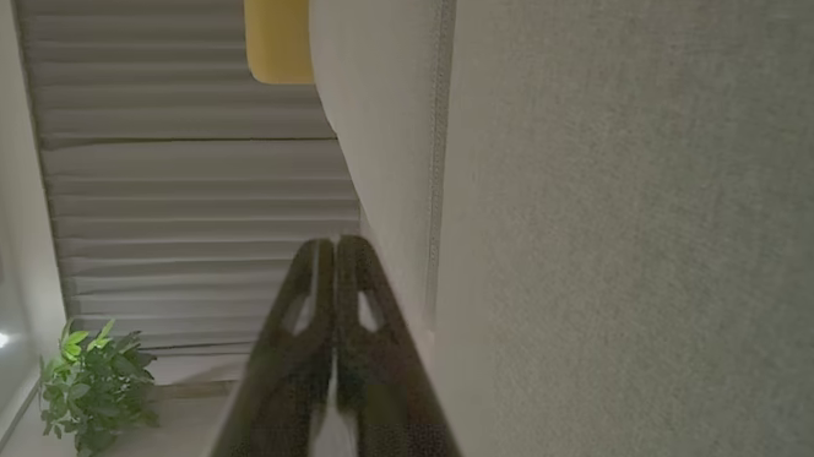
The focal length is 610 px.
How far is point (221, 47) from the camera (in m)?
3.72
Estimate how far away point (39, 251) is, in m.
4.01
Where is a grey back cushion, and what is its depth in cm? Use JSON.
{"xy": [380, 7], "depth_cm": 77.8}
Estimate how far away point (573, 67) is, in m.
0.23
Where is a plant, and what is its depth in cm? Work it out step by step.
Pixel: (97, 381)
Edge pixels: (40, 399), (149, 395)
Size in the image = √((149 − 40)² + (399 − 395)²) = 109 px
True size ≈ 61.4 cm
Depth = focal length × true size / size in the image = 610 × 61.4 / 109 = 343.6 cm
